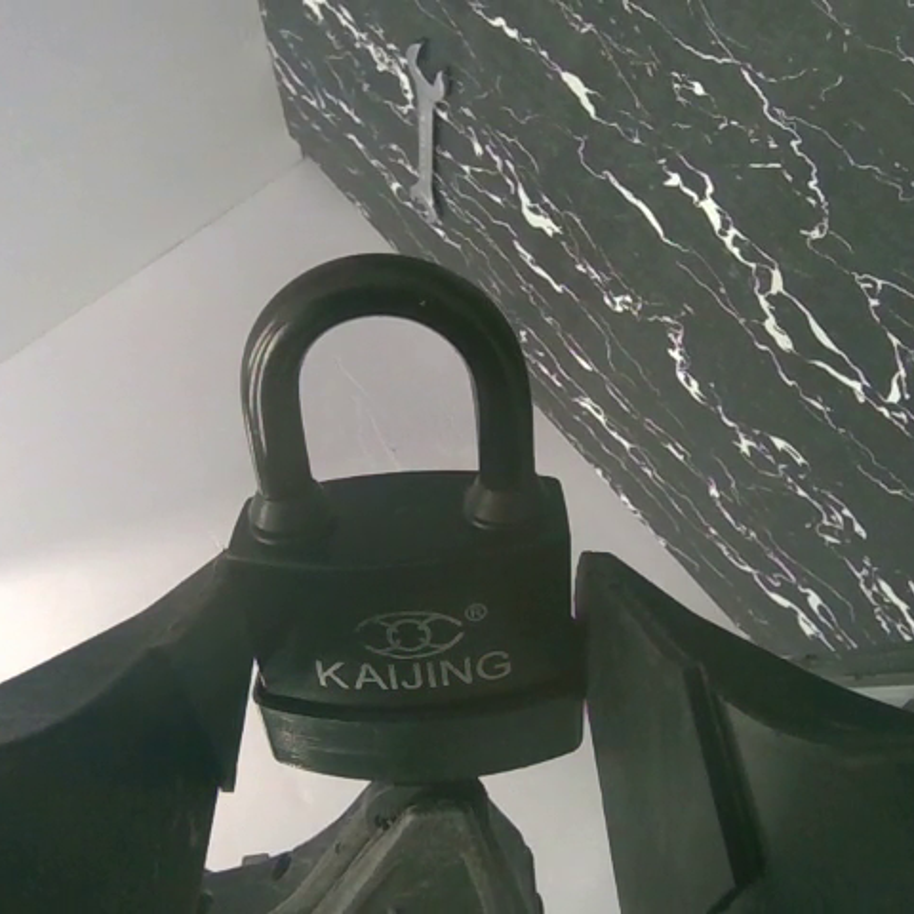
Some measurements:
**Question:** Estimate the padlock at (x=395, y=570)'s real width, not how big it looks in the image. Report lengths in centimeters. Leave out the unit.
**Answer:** 6

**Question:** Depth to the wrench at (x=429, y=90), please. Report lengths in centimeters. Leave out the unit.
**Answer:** 55

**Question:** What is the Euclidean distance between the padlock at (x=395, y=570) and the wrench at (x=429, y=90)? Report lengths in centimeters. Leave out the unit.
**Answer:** 49

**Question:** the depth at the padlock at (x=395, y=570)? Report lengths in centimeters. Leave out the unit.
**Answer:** 13

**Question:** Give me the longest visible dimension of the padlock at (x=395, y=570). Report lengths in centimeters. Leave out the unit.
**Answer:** 9

